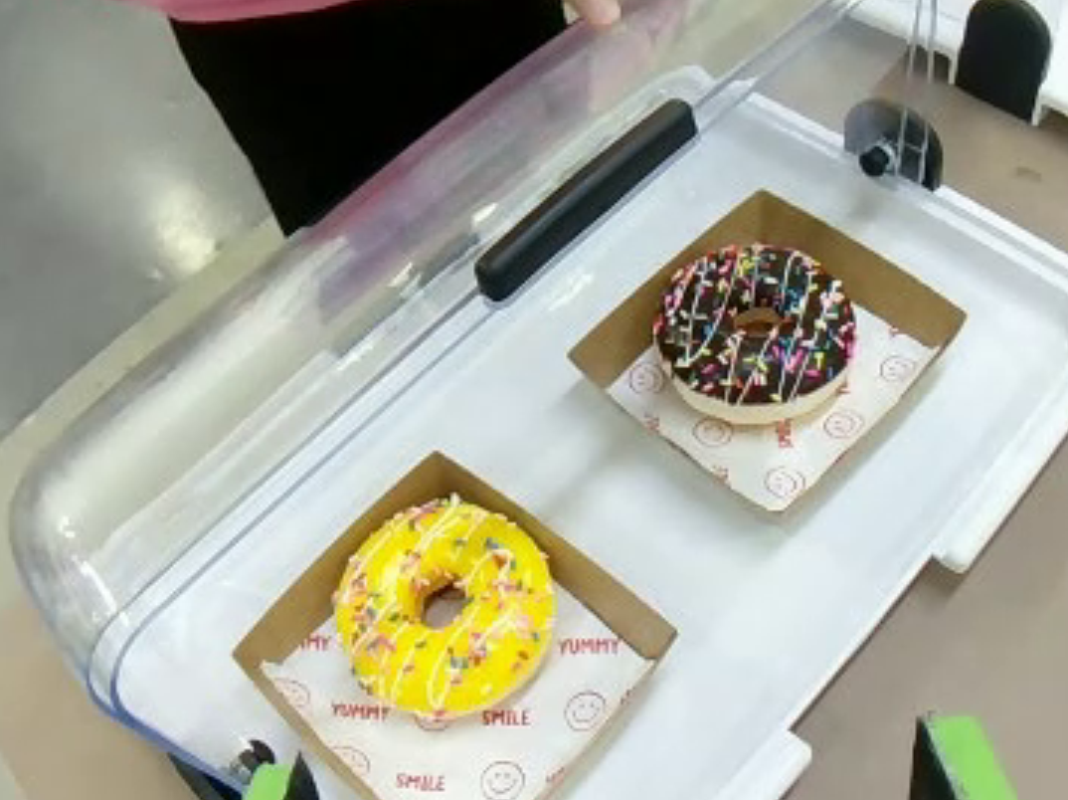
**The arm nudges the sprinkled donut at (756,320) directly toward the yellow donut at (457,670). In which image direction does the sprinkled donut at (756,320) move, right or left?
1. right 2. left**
2.

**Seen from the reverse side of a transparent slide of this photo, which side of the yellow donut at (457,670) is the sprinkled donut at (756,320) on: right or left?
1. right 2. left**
2.

